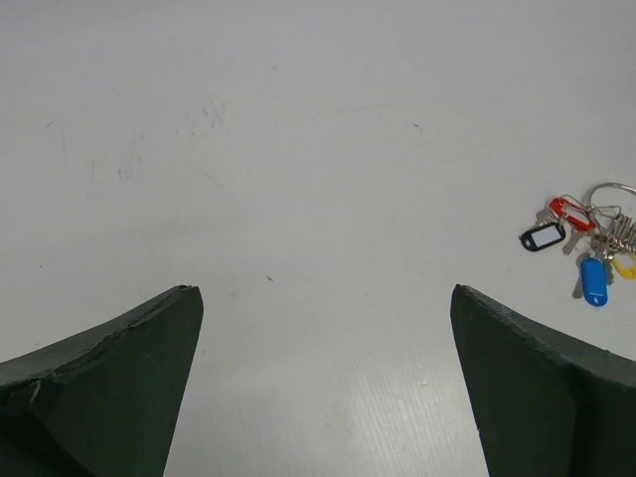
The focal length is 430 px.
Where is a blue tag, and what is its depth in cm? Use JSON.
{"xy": [593, 273], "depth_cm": 39.8}
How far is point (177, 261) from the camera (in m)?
0.39
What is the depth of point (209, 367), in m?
0.36
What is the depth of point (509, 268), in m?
0.40
